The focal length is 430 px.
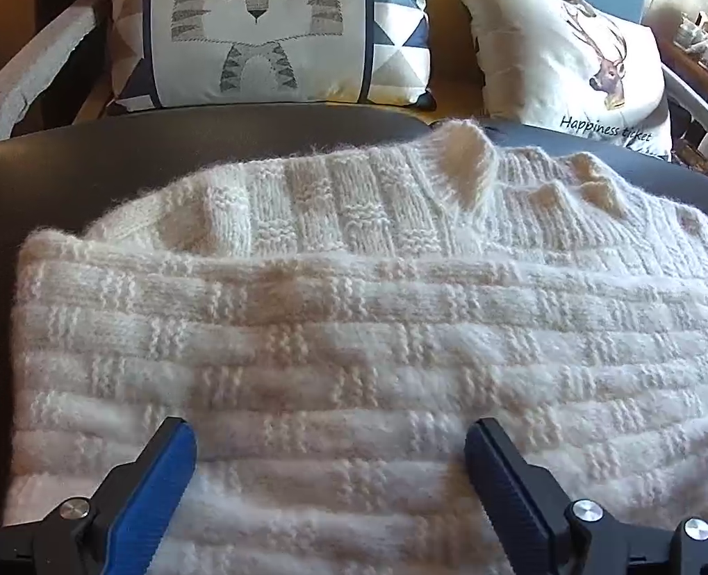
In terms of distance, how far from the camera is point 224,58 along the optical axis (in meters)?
0.53

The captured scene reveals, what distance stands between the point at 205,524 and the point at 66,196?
8.05 inches

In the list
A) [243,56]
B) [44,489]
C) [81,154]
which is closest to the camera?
[44,489]

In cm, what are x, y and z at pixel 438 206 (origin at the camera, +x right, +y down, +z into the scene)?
(3.9, -3.7, 18.9)

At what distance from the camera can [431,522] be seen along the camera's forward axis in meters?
0.10

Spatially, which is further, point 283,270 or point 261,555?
point 283,270

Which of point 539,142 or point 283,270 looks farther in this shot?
point 539,142

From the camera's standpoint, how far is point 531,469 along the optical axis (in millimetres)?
86

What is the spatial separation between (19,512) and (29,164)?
235 mm

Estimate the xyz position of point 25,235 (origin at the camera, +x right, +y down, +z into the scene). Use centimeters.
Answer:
(-18.3, -3.1, 18.5)

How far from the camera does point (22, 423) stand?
10.2cm

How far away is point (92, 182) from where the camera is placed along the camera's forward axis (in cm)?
21.3

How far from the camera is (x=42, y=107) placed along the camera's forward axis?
625 millimetres

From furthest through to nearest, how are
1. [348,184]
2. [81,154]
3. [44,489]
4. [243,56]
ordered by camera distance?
[243,56] → [81,154] → [348,184] → [44,489]

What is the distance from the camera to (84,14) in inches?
17.90

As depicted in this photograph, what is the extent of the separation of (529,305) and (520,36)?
63.4 cm

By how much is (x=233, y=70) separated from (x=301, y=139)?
1.289ft

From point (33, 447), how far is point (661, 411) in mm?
220

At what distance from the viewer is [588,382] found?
131 millimetres

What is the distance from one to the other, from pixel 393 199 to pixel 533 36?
606mm

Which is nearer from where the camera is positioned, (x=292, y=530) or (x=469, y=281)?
(x=292, y=530)

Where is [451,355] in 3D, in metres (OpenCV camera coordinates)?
(0.031, 0.021, 0.129)

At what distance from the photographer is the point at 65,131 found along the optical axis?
24.0 centimetres
